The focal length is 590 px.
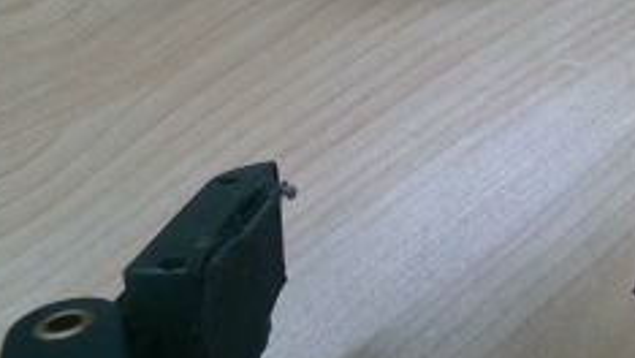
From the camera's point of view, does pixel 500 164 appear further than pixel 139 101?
No

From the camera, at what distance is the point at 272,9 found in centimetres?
18.7

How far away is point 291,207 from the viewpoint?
5.71 inches

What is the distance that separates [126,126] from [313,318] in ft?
0.262

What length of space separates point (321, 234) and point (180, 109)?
0.193 feet

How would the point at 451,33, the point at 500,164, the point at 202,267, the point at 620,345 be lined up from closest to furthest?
the point at 202,267 < the point at 620,345 < the point at 500,164 < the point at 451,33

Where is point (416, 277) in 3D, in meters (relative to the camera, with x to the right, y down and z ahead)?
(0.022, 0.022, 0.129)

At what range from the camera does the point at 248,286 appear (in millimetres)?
84

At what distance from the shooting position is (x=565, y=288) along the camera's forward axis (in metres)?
0.120

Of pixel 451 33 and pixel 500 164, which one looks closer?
pixel 500 164

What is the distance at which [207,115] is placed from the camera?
16.8cm

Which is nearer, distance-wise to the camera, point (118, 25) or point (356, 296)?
point (356, 296)

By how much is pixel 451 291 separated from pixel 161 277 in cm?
7.3

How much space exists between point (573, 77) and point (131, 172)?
11.9cm

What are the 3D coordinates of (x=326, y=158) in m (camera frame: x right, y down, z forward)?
(0.003, -0.005, 0.151)

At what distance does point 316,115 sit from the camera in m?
0.160

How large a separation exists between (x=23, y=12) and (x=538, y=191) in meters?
0.175

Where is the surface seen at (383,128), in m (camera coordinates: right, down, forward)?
(0.018, -0.013, 0.153)

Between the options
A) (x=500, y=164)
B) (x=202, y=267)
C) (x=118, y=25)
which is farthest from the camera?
(x=118, y=25)

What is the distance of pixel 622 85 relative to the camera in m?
0.145

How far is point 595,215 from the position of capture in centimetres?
12.7

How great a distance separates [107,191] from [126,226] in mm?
13

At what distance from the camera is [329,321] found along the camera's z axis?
0.418 ft
